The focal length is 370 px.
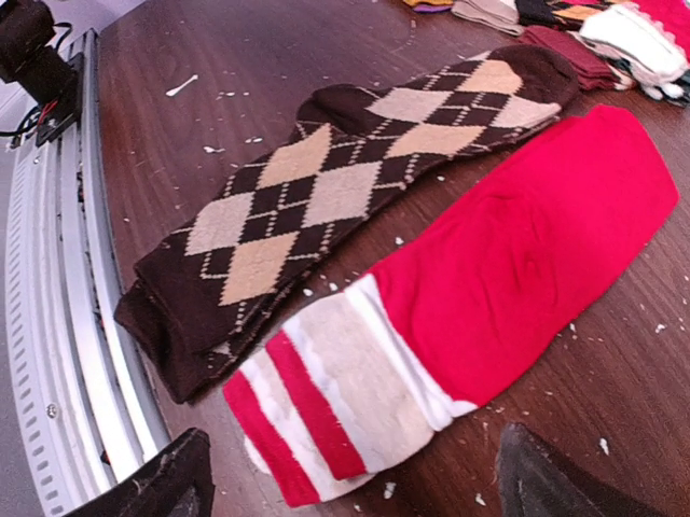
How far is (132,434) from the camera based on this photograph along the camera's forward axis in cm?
16.5

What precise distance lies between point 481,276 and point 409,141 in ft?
0.278

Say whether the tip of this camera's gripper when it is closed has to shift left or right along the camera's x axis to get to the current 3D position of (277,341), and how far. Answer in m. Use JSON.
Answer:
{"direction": "left", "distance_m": 0.034}

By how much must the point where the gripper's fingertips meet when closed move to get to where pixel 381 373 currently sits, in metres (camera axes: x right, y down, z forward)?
(0.011, -0.006, 0.056)

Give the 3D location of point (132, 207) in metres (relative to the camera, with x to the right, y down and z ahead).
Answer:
(-0.157, -0.035, 0.231)

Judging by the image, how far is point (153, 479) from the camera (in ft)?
0.207

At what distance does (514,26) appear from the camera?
0.237 m

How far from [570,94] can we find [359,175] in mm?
141

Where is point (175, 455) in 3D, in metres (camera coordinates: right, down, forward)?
(-0.043, 0.049, 0.074)

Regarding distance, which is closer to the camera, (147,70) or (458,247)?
(458,247)

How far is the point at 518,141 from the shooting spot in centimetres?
19.6

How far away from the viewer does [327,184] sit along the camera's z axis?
0.196 m

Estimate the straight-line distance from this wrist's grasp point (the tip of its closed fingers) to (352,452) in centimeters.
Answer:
5.2

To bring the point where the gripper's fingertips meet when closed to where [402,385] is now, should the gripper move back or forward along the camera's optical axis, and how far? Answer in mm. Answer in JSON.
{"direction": "forward", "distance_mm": 55}

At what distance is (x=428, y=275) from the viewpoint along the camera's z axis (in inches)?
6.57

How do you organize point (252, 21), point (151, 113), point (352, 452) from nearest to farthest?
point (352, 452)
point (151, 113)
point (252, 21)

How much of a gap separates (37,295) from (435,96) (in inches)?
12.89

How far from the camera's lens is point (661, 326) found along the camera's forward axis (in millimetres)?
141

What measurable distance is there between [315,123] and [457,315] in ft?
0.455

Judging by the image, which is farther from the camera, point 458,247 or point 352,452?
point 458,247

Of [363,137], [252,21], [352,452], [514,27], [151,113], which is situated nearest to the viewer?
[352,452]

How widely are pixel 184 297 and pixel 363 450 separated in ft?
0.389

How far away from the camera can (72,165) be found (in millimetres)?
272

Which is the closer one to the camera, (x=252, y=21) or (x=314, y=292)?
(x=314, y=292)

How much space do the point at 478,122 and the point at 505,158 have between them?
0.027 m

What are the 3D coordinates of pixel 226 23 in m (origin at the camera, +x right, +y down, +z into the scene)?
(-0.130, -0.246, 0.319)

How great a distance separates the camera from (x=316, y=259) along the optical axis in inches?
7.06
